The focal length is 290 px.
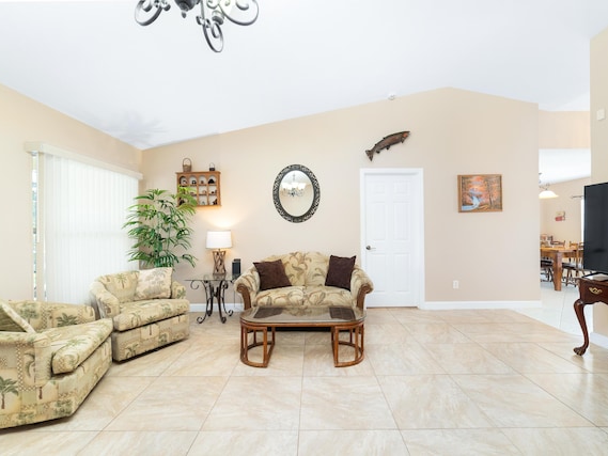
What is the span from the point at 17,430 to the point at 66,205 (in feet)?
6.96

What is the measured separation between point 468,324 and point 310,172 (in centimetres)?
294

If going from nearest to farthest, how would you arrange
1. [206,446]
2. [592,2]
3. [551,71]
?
1. [206,446]
2. [592,2]
3. [551,71]

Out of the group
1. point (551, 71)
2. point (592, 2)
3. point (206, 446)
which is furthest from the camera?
point (551, 71)

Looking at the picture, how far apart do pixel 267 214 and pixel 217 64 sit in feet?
6.87

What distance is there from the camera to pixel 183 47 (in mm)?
2586

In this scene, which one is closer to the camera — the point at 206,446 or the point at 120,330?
the point at 206,446

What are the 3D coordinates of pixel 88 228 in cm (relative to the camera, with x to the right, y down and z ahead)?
(-246, 0, 348)

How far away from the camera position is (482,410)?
191 cm

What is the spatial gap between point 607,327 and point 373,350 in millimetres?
2353

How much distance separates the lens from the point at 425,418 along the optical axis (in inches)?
73.2

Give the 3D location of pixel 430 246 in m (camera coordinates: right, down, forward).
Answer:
(1.89, 0.27, 4.32)

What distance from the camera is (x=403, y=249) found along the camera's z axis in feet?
14.6

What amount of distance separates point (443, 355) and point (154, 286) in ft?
10.5

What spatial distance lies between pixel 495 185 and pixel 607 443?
11.3ft

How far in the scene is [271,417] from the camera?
1.93 meters

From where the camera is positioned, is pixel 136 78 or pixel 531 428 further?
pixel 136 78

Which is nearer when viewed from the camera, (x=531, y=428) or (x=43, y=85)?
(x=531, y=428)

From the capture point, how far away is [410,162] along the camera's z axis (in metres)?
4.35

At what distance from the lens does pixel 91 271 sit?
3.51m

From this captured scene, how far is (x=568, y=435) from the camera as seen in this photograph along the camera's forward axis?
1653 mm

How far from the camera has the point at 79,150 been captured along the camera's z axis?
3.50 metres

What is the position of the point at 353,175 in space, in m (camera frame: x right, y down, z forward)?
(0.75, -0.79, 4.39)
